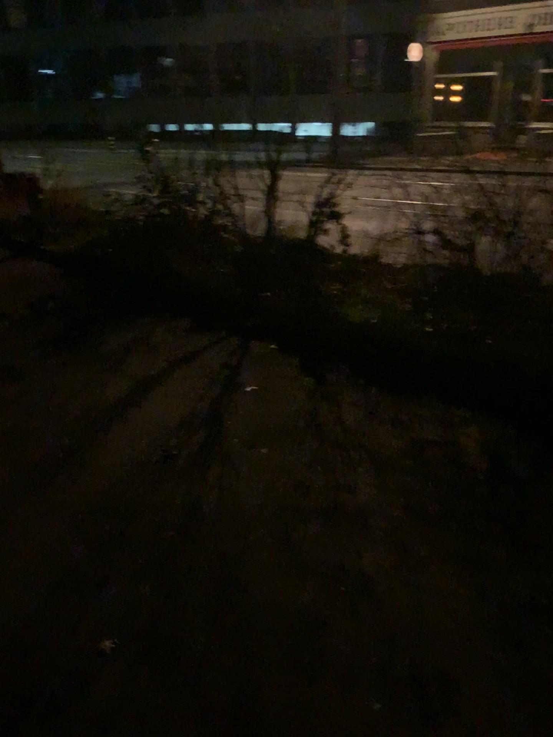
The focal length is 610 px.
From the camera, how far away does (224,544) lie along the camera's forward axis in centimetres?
220

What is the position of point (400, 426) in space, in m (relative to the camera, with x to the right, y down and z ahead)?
(0.62, 0.33, 3.02)

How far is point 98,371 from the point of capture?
3848 mm

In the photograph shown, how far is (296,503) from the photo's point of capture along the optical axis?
2426mm

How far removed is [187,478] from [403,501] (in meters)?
0.91

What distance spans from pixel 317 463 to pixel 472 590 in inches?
36.3

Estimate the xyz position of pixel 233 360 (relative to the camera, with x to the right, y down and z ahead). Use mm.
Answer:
(-273, -4, 3957)

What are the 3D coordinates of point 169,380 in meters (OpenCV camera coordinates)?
(-0.63, 0.12, 3.67)

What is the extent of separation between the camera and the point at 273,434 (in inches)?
117

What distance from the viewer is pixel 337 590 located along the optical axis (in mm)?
1966

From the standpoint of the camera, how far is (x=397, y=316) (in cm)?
385

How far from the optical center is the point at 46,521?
7.77ft

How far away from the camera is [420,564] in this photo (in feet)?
6.80

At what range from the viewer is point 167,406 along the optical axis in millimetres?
3326
